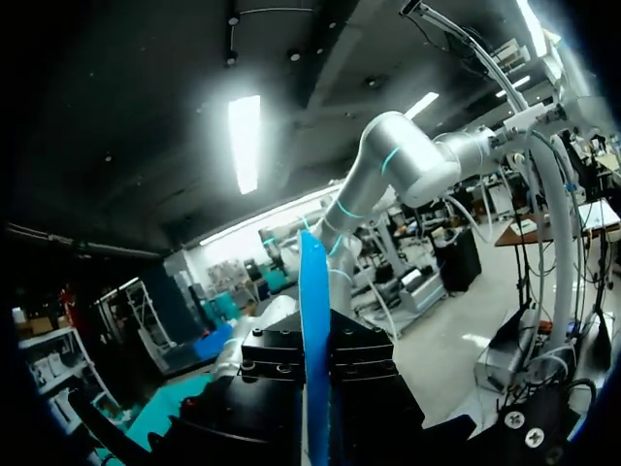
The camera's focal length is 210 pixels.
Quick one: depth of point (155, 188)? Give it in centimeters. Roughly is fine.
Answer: Approximately 277 centimeters.
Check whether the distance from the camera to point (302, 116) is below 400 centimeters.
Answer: Yes.
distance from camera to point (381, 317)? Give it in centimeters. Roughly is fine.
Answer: Approximately 195 centimeters.
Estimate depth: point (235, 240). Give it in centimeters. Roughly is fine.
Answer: Approximately 496 centimeters.
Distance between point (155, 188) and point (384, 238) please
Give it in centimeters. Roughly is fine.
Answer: Approximately 379 centimeters.
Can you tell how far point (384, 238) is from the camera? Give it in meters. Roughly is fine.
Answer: Approximately 2.00 meters.
